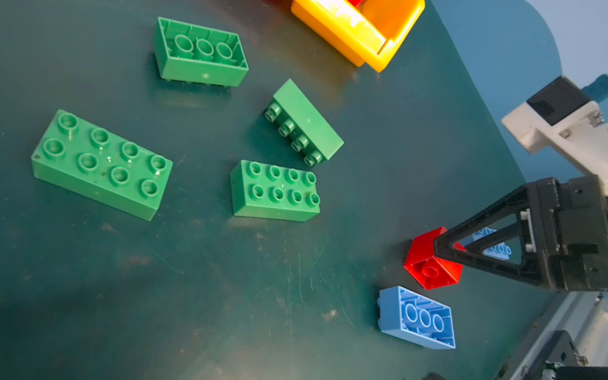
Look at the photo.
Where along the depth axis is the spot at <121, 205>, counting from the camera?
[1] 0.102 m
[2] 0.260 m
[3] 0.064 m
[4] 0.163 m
4
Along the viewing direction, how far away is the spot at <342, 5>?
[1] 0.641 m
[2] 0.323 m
2
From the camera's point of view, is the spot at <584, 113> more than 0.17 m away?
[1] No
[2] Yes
2
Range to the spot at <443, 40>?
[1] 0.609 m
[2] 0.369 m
1
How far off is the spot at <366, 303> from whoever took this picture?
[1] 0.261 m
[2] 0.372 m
1
